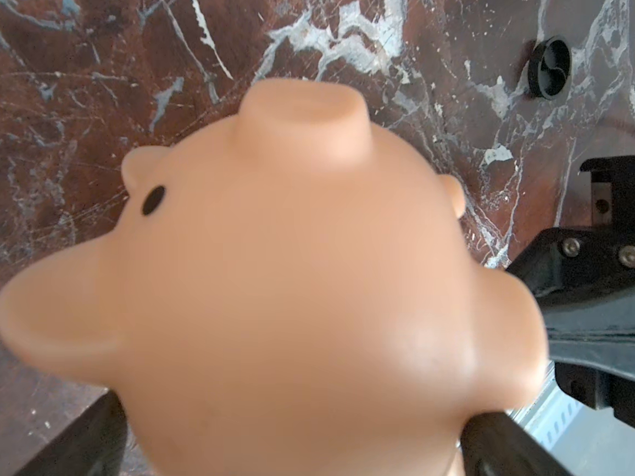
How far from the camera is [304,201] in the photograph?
7.0 cm

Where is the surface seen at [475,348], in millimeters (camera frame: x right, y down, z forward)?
(31, 20, 79)

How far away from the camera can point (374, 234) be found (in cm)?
7.1

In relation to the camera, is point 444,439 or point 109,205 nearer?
point 444,439

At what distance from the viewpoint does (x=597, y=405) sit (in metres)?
0.172

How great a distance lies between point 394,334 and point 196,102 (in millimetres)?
111

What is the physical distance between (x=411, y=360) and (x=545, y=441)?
38.2cm

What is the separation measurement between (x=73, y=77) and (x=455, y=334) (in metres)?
0.133

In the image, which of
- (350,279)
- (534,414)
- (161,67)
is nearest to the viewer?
(350,279)

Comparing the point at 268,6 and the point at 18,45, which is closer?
the point at 18,45

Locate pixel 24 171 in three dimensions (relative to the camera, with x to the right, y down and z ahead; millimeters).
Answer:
(-97, -21, 114)

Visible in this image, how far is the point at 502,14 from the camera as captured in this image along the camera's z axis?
0.688 ft

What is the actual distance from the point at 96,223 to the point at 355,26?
0.135 m

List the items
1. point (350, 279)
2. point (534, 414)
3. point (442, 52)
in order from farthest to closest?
point (534, 414), point (442, 52), point (350, 279)

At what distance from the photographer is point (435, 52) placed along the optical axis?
0.628 ft

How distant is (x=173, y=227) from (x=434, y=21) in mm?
178

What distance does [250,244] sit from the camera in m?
0.068

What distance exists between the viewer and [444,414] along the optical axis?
79mm

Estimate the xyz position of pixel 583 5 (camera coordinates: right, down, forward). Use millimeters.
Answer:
(176, -145, 246)

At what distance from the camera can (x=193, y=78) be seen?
133mm

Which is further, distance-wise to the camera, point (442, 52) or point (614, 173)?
point (442, 52)

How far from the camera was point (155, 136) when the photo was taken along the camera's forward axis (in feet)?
0.434
